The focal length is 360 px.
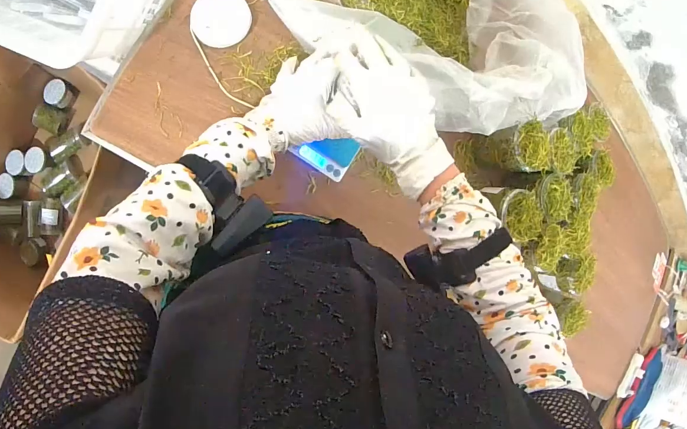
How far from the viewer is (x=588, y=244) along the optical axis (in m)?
0.57

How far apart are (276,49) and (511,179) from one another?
1.568 ft

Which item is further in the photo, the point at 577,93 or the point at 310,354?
the point at 577,93

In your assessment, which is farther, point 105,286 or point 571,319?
point 571,319

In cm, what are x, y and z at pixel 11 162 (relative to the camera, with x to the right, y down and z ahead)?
(-109.3, -19.6, 81.6)

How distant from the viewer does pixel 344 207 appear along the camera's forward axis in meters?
0.55

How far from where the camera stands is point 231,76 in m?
0.47

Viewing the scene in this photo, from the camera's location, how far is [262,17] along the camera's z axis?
0.48 metres

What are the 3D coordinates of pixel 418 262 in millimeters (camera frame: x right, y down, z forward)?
(85, 53, 401)

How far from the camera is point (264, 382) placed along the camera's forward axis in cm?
14.7

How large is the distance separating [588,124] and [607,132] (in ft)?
0.31

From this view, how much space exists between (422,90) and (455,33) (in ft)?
0.97

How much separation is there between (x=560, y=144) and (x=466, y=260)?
369 millimetres

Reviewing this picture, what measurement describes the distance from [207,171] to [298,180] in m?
0.21

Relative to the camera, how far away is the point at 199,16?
0.42 m

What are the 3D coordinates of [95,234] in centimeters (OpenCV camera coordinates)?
(-18.2, 1.3, 22.1)

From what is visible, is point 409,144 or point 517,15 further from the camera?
point 517,15

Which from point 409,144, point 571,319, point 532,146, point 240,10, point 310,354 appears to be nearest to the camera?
point 310,354

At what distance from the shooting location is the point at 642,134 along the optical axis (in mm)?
780

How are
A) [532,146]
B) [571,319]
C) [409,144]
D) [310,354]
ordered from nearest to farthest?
1. [310,354]
2. [409,144]
3. [532,146]
4. [571,319]

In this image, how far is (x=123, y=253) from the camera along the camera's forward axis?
22.8 cm

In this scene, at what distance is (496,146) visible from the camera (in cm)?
56.2

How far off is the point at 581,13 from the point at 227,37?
75.0 centimetres
